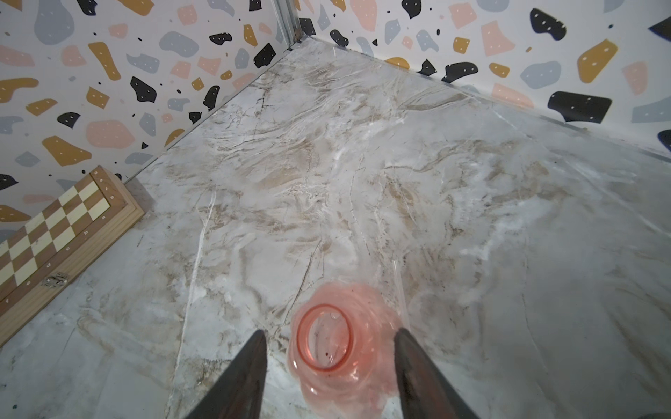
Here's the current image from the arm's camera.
The distance separating the chessboard at pixel column 55, row 235 from the fingertips is 44cm.
